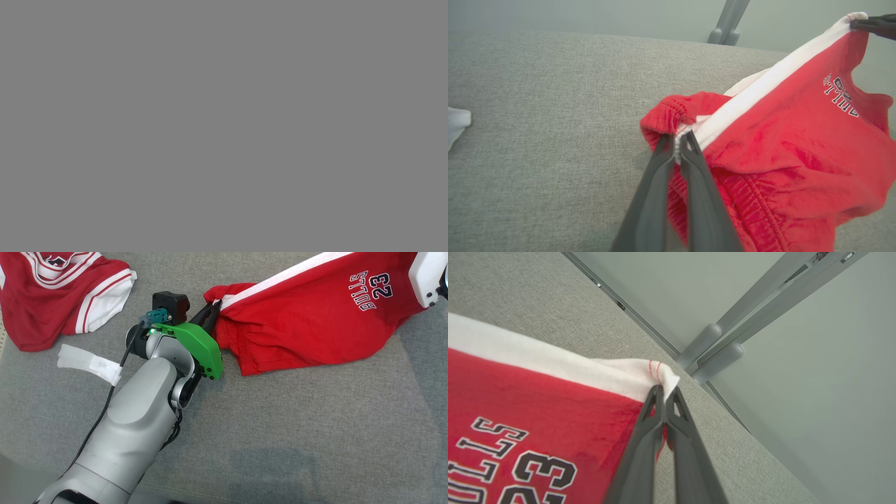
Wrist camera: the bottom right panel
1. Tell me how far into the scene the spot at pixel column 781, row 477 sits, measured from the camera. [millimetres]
255mm
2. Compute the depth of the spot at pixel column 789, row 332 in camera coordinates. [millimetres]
420mm
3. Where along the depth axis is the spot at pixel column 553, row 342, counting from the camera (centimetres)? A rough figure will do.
18cm
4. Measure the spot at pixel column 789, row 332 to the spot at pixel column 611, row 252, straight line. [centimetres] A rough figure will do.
45cm
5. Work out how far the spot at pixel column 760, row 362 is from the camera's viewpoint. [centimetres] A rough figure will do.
50cm
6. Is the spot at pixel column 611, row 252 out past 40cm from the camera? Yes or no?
yes
